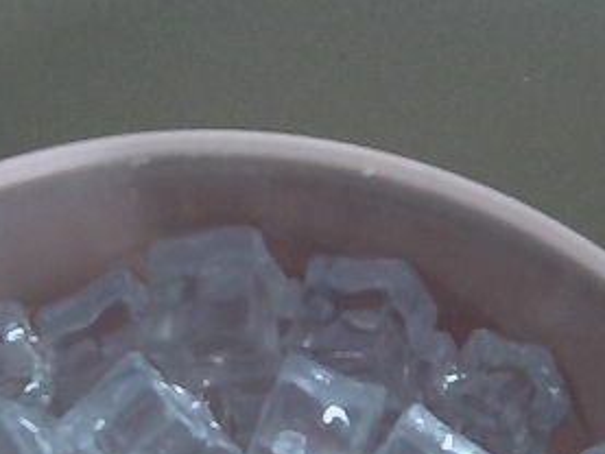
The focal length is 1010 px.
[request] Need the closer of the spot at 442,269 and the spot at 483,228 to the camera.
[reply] the spot at 483,228
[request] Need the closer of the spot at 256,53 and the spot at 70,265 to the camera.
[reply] the spot at 70,265
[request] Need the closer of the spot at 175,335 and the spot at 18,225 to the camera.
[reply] the spot at 18,225
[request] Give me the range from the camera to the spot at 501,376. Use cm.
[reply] roughly 19.2 cm
